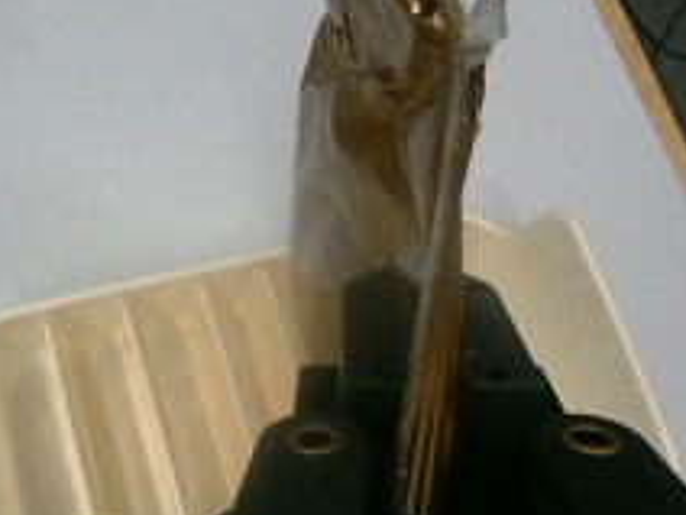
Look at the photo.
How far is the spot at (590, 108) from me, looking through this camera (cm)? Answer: 42.2 centimeters from the camera.
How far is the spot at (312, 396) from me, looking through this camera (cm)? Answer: 9.0 centimeters from the camera.
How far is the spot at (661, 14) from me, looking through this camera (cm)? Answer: 144.6 centimeters from the camera.
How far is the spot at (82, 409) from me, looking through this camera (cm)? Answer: 27.7 centimeters from the camera.
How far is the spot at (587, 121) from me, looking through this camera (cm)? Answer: 41.7 centimeters from the camera.
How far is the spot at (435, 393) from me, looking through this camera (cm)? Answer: 7.9 centimeters from the camera.
